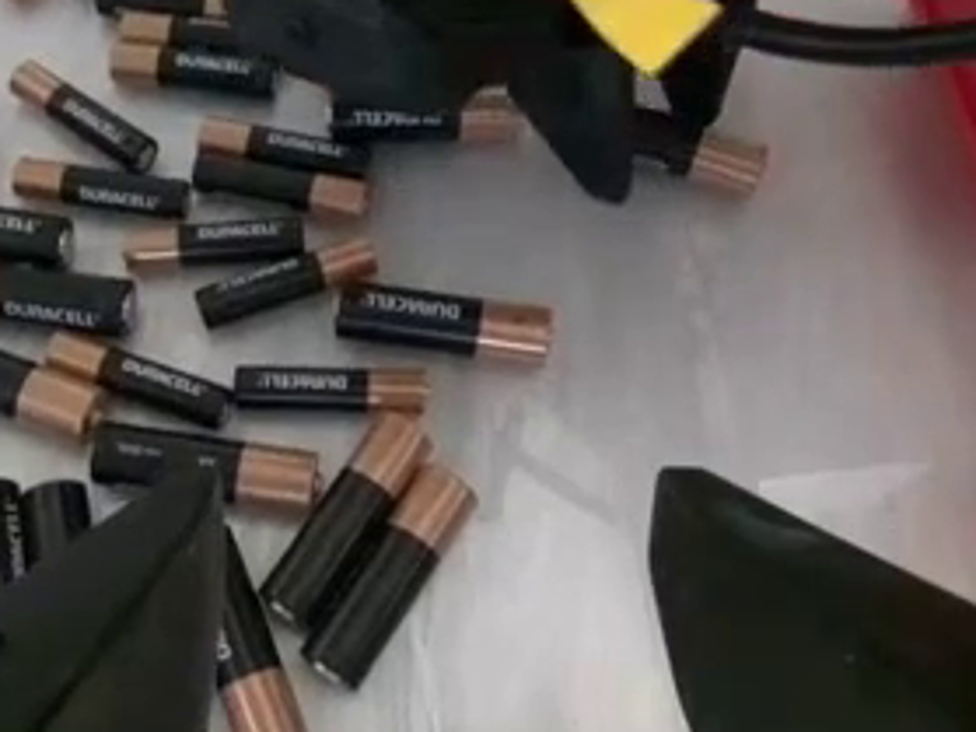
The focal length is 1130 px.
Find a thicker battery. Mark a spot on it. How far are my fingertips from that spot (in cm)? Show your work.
Where the fingertips would meet: at (443, 533), depth ≈ 10.9 cm
Thicker battery: at (306, 586), depth ≈ 23.0 cm
Ahead = object depth − fingertip depth = 23.0 − 10.9 = 12.1 cm
Right of the fingertips ≈ -1.6 cm
Down from the fingertips ≈ 3.2 cm
Straight-line distance = √(ahead² + right² + down²) = √(12.1² + (-1.6)² + 3.2²) = 12.6 cm
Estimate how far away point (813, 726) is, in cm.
7.8
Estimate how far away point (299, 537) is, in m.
0.24
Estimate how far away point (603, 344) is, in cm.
26.6
